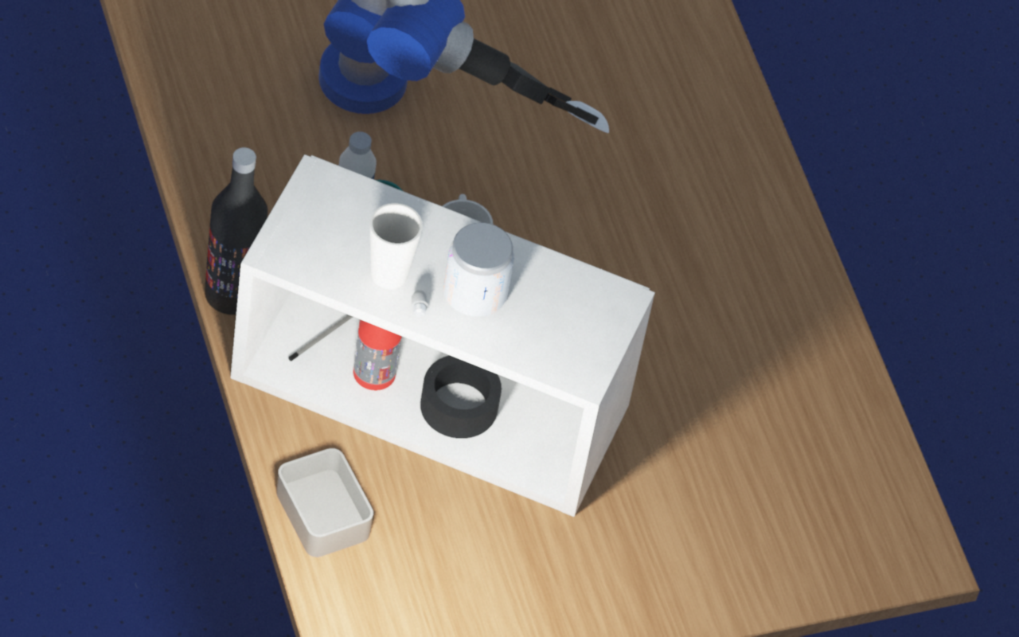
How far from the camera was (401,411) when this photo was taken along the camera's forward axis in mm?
5461

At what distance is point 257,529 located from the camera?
6.36m

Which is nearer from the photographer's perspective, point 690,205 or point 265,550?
point 690,205

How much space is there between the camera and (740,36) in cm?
594.3

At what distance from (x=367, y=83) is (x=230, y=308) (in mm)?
432

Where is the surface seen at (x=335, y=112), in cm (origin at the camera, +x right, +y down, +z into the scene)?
(-24.8, -29.3, 577.5)

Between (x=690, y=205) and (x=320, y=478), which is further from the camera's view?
(x=690, y=205)

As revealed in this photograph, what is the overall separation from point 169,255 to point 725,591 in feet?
5.29

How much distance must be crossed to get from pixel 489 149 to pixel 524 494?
59.1cm

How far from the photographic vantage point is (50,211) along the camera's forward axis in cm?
668.7

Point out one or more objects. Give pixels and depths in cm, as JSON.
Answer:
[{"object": "tray", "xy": [324, 502], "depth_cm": 537.8}, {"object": "plug", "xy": [419, 302], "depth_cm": 524.9}]

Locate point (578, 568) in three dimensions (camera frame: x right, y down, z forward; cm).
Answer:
(9.1, 33.1, 536.3)

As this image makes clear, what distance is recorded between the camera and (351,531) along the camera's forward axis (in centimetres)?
531.4

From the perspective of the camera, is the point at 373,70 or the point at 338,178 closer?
the point at 338,178

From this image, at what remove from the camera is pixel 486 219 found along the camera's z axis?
18.249 ft

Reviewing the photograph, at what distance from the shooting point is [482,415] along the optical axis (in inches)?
213.09

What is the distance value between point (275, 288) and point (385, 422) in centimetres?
23.3

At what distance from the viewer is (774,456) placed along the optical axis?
5505mm
